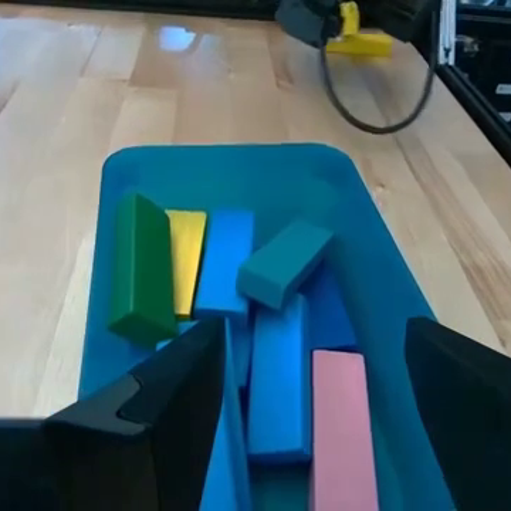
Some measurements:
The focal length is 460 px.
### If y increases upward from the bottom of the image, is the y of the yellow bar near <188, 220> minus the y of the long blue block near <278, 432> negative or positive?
positive

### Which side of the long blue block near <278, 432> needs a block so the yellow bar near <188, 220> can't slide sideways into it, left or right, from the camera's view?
left

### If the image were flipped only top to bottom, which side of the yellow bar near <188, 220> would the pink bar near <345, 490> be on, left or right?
right

